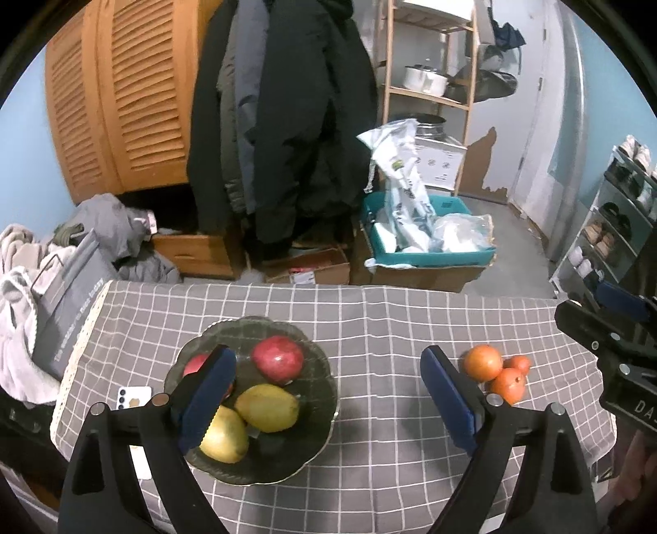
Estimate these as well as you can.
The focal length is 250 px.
To end up at the dark plate at [274, 456], should the grey checked cloth at [389, 470] be nudged left or right? Return JSON.
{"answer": "left"}
The teal crate at [443, 204] is the destination. Which way should the bright red apple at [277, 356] be pushed: left or right? Return JSON.
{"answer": "right"}
Is the bright red apple at a larger or smaller distance from the camera than the teal crate at [443, 204]? Say farther or closer. Return JSON.
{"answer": "closer"}
Is the bright red apple less than 6 in wide? Return JSON.
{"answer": true}
Look at the grey checked cloth at [389, 470]. Is the teal crate at [443, 204] farther from the camera than that, or closer? Return JSON.
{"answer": "farther"}
In this photo, would you say the bright red apple is down or up from the teal crate at [443, 204]? Return JSON.
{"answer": "down"}
Direction in the image for moving the teal crate at [443, 204] to the dark plate at [274, 456]? Answer up or down. Return JSON.
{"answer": "down"}
With respect to the picture, does the grey checked cloth at [389, 470] head down or up to reach the bright red apple? Return JSON.
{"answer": "up"}
